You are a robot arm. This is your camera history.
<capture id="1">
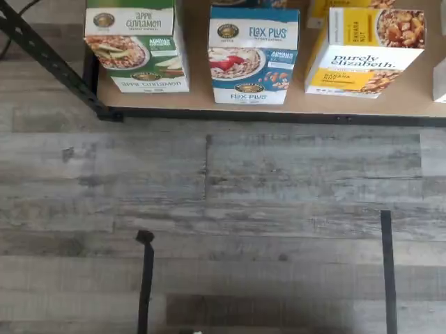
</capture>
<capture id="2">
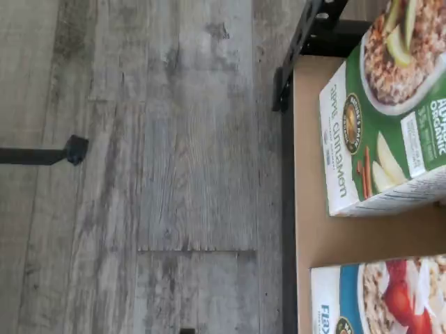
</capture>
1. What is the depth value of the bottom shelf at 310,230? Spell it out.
forty centimetres
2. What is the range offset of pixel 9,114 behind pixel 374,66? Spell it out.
twenty centimetres
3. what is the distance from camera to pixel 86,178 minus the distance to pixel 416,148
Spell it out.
twenty-three centimetres
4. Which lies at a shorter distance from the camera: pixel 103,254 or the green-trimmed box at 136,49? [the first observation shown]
the green-trimmed box at 136,49
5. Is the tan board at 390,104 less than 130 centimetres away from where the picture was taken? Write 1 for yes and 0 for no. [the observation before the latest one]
1
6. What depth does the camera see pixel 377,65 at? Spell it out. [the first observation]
sixty-three centimetres
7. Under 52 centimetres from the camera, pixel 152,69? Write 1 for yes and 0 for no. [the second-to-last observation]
0
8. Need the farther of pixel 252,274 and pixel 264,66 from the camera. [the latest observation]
pixel 264,66
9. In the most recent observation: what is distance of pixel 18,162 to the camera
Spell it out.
forty-eight centimetres
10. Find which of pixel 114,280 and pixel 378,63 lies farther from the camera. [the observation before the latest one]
pixel 114,280
